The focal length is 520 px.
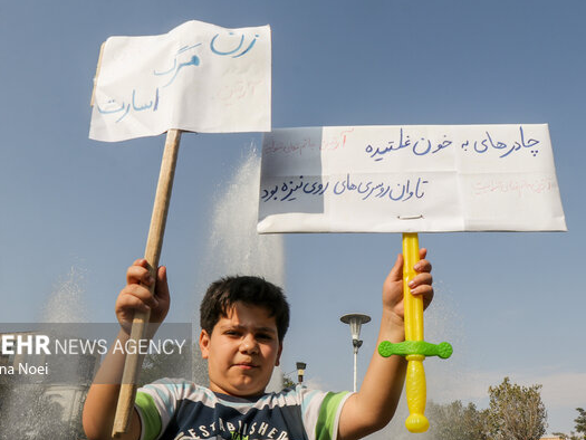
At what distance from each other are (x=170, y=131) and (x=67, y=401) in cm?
3007

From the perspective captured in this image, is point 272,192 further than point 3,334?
No

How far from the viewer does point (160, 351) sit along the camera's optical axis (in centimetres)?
392

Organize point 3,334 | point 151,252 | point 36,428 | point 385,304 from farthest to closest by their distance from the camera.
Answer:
1. point 36,428
2. point 3,334
3. point 385,304
4. point 151,252

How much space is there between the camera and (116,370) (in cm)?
215

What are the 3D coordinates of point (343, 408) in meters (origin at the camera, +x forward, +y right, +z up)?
(2.56, 0.25, -0.92)

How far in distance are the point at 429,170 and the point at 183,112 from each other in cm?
139

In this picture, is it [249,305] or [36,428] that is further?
[36,428]

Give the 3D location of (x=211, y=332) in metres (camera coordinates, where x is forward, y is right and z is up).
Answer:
(2.79, -0.43, -0.60)

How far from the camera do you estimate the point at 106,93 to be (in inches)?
117

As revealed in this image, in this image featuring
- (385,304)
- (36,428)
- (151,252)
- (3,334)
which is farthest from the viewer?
(36,428)

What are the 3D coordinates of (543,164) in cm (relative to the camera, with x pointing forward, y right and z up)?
(295, 141, 31)

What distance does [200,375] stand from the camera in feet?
53.7

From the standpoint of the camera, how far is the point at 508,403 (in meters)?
26.1

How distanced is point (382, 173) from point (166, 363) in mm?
25900

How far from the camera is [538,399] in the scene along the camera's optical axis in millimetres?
25859

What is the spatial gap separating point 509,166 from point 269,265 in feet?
41.4

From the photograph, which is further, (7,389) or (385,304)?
(7,389)

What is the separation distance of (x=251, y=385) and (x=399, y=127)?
1649mm

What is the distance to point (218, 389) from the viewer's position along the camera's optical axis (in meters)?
2.62

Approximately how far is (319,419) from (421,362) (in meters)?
0.57

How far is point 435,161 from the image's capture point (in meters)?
2.99

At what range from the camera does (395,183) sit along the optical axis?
116 inches
